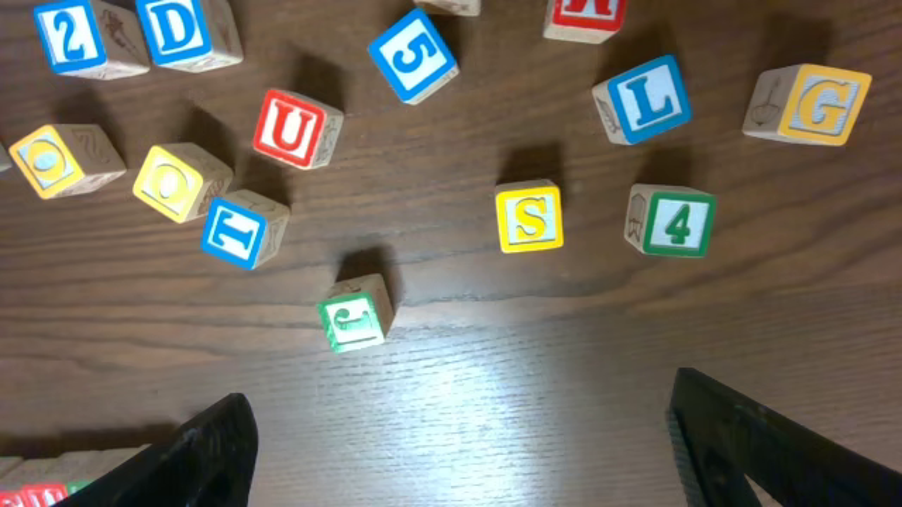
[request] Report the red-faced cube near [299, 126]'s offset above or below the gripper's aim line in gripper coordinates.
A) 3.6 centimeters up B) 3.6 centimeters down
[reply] A) 3.6 centimeters up
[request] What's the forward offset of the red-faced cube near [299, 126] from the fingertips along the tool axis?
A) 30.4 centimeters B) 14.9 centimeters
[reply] B) 14.9 centimeters
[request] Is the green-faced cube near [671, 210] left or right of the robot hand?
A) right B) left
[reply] A) right
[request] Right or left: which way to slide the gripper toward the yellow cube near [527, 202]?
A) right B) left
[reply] A) right
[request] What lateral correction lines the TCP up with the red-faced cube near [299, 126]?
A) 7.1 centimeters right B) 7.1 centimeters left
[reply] B) 7.1 centimeters left
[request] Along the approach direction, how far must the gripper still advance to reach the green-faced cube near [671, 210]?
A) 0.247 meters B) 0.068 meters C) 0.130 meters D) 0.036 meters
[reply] C) 0.130 meters
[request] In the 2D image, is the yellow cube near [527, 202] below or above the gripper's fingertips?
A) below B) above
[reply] B) above
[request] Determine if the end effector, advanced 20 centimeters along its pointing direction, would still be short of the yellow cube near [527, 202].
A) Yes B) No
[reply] B) No
